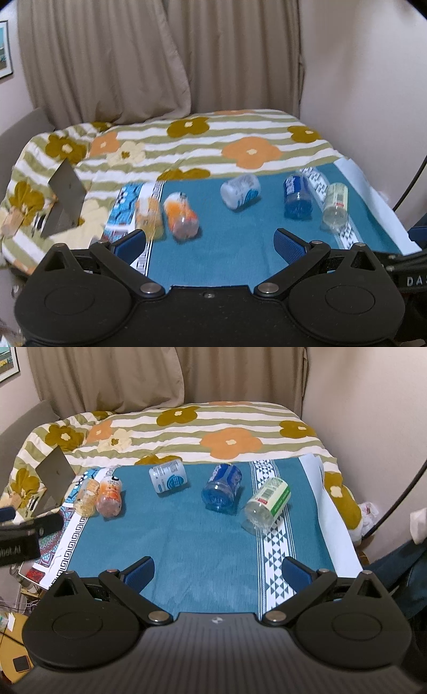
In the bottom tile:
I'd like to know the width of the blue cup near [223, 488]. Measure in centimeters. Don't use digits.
Seven centimetres
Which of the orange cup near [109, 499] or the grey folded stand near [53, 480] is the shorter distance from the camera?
The orange cup
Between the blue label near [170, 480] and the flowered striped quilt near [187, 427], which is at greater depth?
The flowered striped quilt
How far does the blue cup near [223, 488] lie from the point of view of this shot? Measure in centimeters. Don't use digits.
Thirty-eight centimetres
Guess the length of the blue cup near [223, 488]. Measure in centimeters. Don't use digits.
Ten centimetres
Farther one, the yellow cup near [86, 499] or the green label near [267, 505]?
The yellow cup
